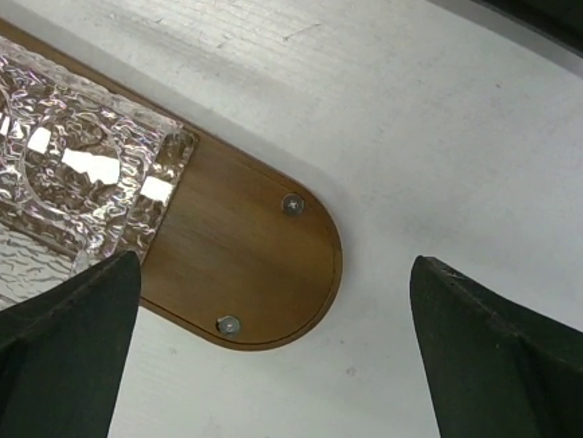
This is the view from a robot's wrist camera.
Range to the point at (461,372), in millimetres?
109
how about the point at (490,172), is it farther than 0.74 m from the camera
No
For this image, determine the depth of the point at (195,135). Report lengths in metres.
0.27
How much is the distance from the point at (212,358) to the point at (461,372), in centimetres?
24
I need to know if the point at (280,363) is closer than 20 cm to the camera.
No
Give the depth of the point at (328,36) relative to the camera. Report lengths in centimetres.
29
